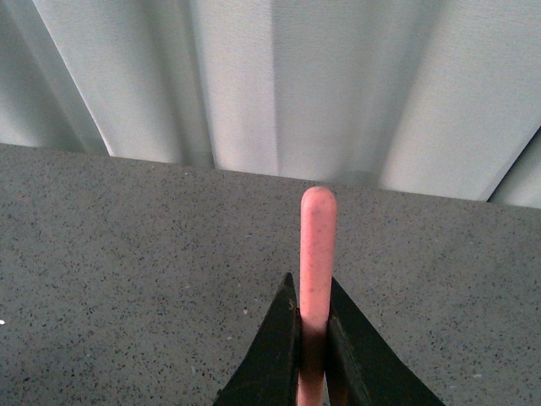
**Question:** closest to cam between the surface at x=129, y=302 and the surface at x=2, y=108?
(A) the surface at x=2, y=108
(B) the surface at x=129, y=302
**Answer:** (B) the surface at x=129, y=302

**Question:** Which is nearest the camera out of the surface at x=520, y=189 and the surface at x=498, y=337?
(A) the surface at x=498, y=337
(B) the surface at x=520, y=189
**Answer:** (A) the surface at x=498, y=337

**Question:** Please tell me the depth of the surface at x=134, y=384 as seen from the camera.
(A) 115 mm
(B) 487 mm
(C) 1002 mm
(D) 237 mm
**Answer:** (D) 237 mm

**Question:** Is the surface at x=244, y=168 less than 230 mm from the camera?
(A) Yes
(B) No
**Answer:** (B) No

**Question:** camera to the surface at x=521, y=66 distance pls
(A) 141 mm
(B) 240 mm
**Answer:** (B) 240 mm

